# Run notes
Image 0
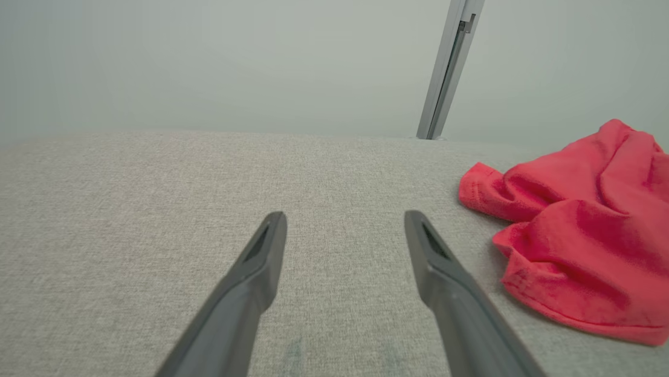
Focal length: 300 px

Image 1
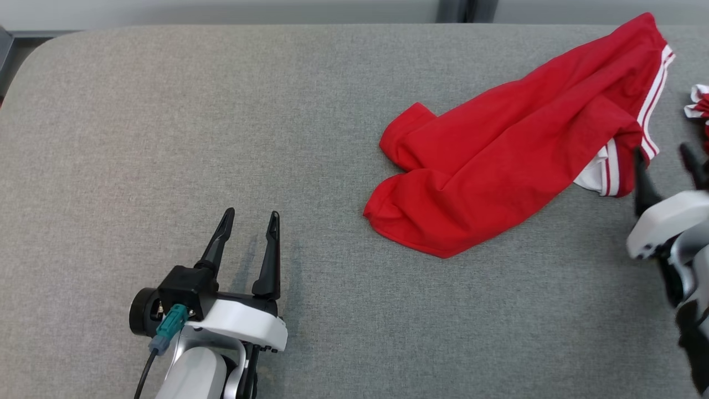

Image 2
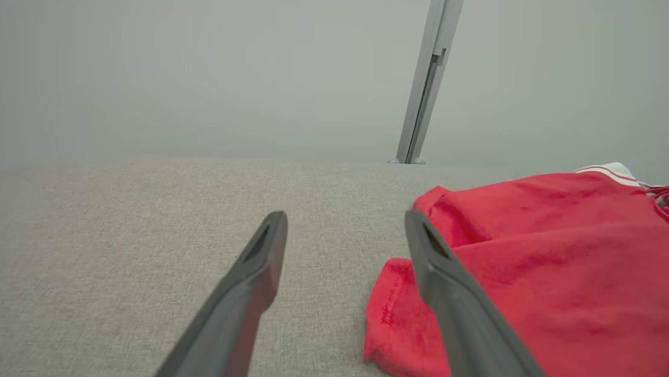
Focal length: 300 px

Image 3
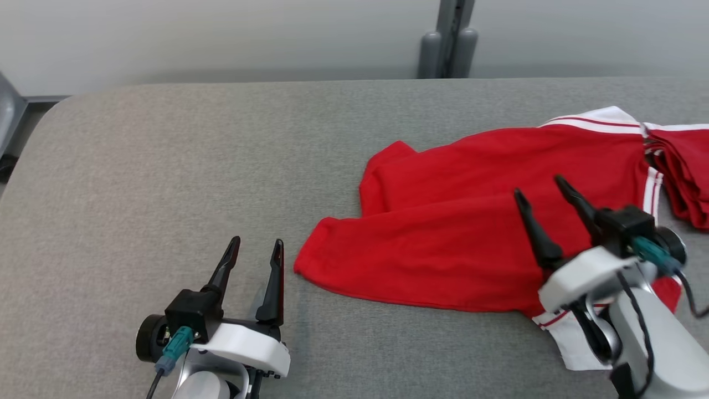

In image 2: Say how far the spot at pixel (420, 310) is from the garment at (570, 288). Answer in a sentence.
The segment joining the spot at pixel (420, 310) and the garment at (570, 288) has a length of 11.8 centimetres.
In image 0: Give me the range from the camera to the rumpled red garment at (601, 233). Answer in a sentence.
The distance from the camera to the rumpled red garment at (601, 233) comes out to 17.7 centimetres.
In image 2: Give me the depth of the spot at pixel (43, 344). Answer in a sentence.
Along the camera's viewing axis, the spot at pixel (43, 344) is 17.2 centimetres out.
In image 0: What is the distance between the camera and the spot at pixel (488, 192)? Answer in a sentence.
Judging by eye, the spot at pixel (488, 192) is 22.9 centimetres from the camera.
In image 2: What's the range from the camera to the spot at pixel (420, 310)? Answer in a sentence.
Along the camera's viewing axis, the spot at pixel (420, 310) is 19.0 centimetres out.
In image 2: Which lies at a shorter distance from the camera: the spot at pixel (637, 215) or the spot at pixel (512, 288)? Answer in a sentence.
For the spot at pixel (637, 215) versus the spot at pixel (512, 288), closer to the camera is the spot at pixel (512, 288).
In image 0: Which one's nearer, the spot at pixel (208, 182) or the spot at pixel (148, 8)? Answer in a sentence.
Of the spot at pixel (148, 8) and the spot at pixel (208, 182), the one nearer the lens is the spot at pixel (208, 182).
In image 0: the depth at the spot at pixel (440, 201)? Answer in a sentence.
In camera coordinates, the spot at pixel (440, 201) has a depth of 25.5 centimetres.
